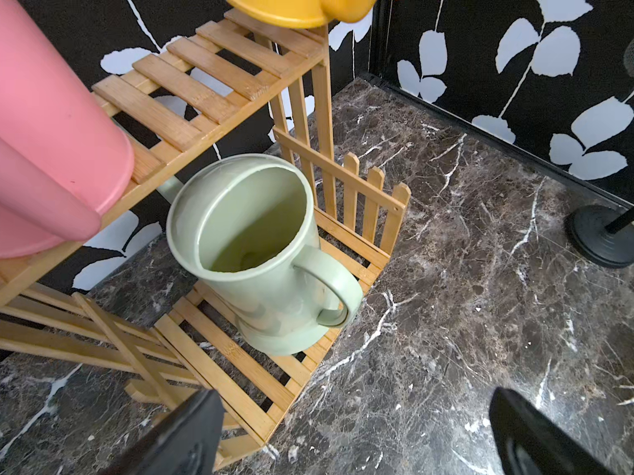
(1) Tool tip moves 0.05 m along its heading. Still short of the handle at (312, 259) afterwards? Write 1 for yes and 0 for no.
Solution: 1
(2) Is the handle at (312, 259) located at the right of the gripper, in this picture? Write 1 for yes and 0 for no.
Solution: 0
